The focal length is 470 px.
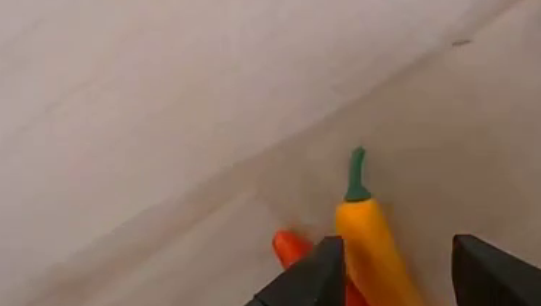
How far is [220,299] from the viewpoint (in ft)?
0.437

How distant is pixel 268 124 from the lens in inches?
4.88

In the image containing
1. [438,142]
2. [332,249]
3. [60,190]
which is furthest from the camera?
[60,190]

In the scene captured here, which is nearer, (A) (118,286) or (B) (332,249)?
(B) (332,249)

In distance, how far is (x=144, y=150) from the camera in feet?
0.431

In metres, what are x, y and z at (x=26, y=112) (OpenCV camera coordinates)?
(-0.063, -0.010, 0.136)

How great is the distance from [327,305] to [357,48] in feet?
0.210

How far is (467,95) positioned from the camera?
11.3 centimetres

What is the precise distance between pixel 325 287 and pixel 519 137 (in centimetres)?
6.8

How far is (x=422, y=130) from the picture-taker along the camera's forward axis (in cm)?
11.7

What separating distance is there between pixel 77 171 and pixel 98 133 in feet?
0.040

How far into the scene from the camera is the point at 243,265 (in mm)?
131

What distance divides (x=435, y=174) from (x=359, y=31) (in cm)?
4.1

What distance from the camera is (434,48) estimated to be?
11.3 cm

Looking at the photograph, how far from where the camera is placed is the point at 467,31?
0.111 meters

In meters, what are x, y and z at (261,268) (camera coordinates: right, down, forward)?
(-0.002, 0.032, 0.130)

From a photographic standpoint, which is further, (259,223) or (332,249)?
(259,223)

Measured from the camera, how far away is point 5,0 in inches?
5.23

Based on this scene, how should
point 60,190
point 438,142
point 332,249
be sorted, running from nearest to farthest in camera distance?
point 332,249
point 438,142
point 60,190

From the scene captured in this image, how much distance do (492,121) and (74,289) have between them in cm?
12.3

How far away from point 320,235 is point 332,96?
0.120 ft

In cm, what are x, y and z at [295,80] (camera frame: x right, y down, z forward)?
(0.7, -1.8, 12.1)
